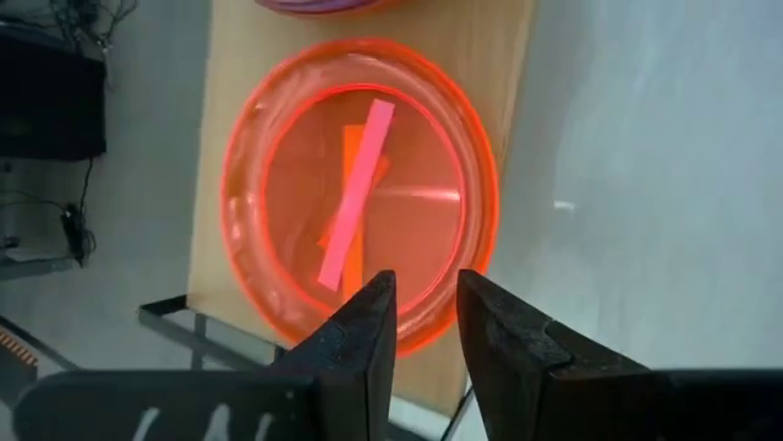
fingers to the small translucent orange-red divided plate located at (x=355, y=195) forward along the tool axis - 3.9 in
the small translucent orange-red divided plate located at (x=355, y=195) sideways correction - 1.2 in to the left
